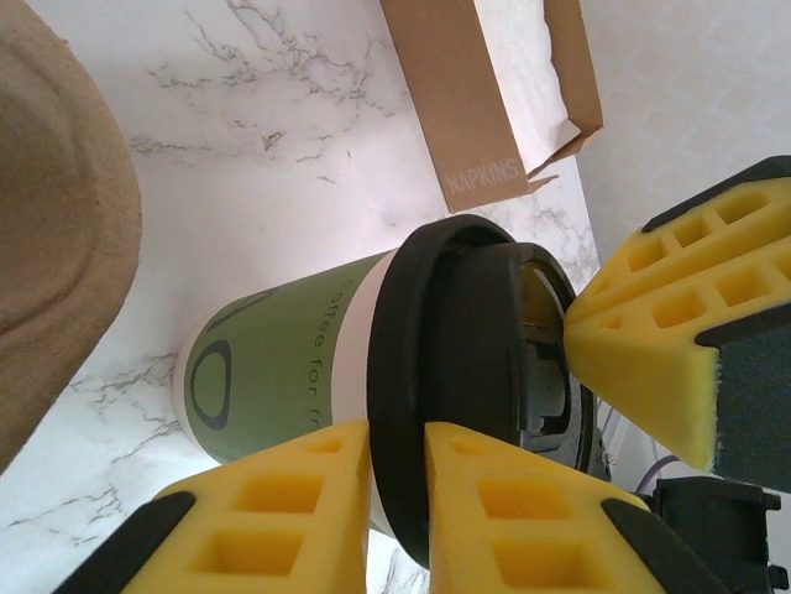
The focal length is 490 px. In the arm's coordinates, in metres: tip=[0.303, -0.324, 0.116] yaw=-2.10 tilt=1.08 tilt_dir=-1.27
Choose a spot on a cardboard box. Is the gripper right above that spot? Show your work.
Cardboard box: pixel (438, 34)
Where the gripper would land: (398, 445)
Offset right in the picture: about 0.122 m
Offset up in the picture: about 0.209 m
Picture right, in the arm's axes = (cos(yaw), sin(yaw)) = (cos(-2.10), sin(-2.10)) = (-0.505, -0.863)
Picture up, in the arm's axes = (-sin(yaw), cos(yaw)) = (0.863, -0.505)
Move = offset right * picture right + offset up * picture up = 0.122 * (-0.505, -0.863) + 0.209 * (0.863, -0.505) = (0.119, -0.211) m
New position = tip + move = (0.303, -0.324) + (0.119, -0.211) = (0.422, -0.535) m
Distance to move = sqrt(0.119^2 + (-0.211)^2) = 0.242 m
Lined up (within 0.02 m)? 0.242 >= 0.02, so no
